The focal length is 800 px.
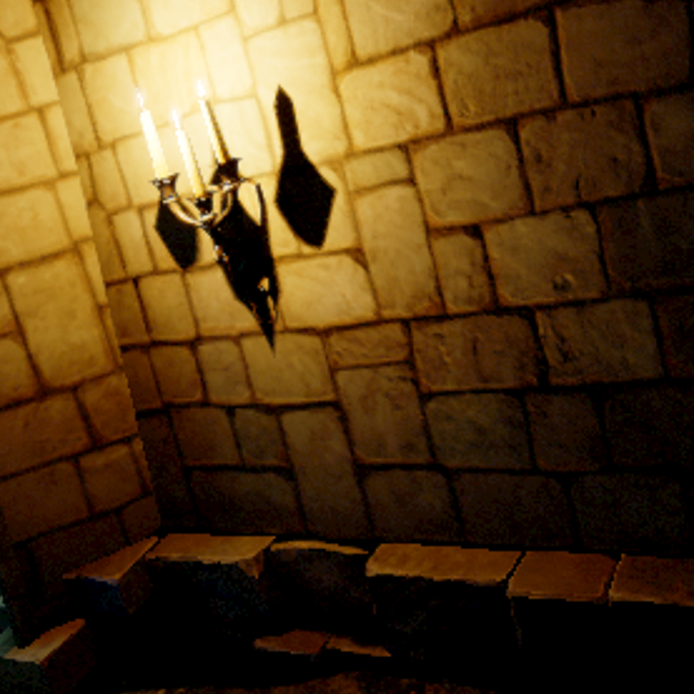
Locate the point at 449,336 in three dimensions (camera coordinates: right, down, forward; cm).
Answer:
(40, -5, 311)

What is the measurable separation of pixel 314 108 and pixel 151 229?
1.08 metres

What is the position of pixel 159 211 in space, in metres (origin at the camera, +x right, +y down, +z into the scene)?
(-0.84, -0.63, 3.64)

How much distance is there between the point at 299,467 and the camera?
147 inches

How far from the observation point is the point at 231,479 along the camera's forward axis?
400 cm

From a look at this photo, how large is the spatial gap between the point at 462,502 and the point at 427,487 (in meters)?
0.16

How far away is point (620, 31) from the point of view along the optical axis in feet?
7.80

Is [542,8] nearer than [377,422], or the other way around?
[542,8]

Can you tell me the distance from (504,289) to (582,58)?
2.84 ft

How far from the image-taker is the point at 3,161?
12.3 feet

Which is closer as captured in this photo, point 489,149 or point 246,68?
point 489,149

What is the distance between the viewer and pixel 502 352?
9.87 feet

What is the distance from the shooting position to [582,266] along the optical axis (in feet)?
8.95

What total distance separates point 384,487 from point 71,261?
183 cm

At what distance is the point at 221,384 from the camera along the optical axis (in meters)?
3.81

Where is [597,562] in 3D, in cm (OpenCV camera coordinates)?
(94, 78, 306)

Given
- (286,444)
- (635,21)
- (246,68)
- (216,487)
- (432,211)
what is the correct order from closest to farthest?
1. (635,21)
2. (432,211)
3. (246,68)
4. (286,444)
5. (216,487)

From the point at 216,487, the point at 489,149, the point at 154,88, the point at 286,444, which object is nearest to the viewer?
the point at 489,149

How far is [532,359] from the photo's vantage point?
2955mm

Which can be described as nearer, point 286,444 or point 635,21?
point 635,21

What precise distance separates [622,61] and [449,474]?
1748mm

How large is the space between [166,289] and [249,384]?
1.94 ft

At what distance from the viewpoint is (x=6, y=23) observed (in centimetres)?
360
